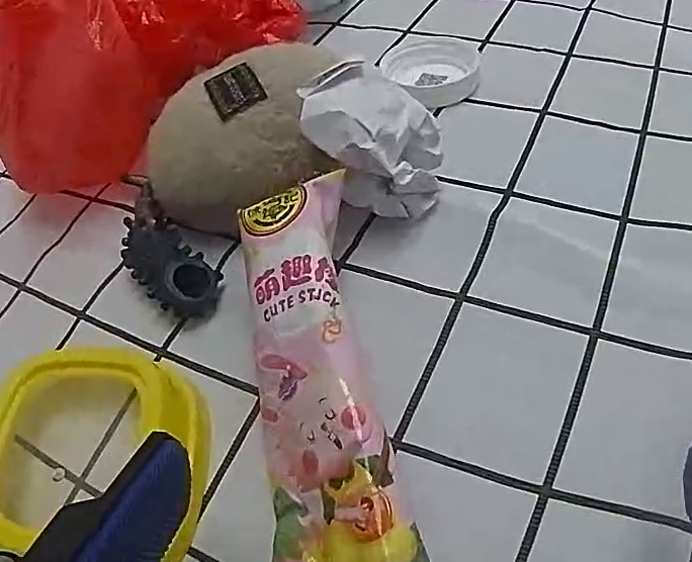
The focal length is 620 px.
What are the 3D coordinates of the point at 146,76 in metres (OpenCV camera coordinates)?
(-0.077, -0.076, 0.218)

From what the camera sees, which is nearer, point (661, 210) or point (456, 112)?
point (661, 210)

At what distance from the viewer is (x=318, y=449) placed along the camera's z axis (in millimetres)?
132

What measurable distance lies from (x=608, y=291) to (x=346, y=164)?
0.083 metres

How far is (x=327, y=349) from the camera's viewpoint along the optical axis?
138mm

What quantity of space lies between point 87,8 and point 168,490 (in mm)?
169

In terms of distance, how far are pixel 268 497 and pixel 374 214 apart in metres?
0.097

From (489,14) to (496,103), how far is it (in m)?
0.078

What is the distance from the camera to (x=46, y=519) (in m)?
0.153

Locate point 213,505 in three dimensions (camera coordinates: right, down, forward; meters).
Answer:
(-0.035, 0.056, 0.149)

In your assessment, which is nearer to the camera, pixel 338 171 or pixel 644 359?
pixel 644 359

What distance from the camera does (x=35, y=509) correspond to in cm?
15.6

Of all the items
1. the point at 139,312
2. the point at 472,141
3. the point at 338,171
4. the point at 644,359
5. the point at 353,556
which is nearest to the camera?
the point at 353,556

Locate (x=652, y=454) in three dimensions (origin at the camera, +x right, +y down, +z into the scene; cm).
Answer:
(7.2, 4.2, 13.1)

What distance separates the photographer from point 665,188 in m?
0.185

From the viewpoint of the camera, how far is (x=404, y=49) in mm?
254

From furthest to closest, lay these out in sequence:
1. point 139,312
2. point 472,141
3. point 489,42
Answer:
point 489,42
point 472,141
point 139,312

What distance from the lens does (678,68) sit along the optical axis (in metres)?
0.227

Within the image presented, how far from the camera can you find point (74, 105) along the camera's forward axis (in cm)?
19.8

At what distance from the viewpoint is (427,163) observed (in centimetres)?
18.7

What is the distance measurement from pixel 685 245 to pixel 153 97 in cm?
19.5

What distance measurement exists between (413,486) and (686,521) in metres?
0.066

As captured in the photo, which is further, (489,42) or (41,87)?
(489,42)
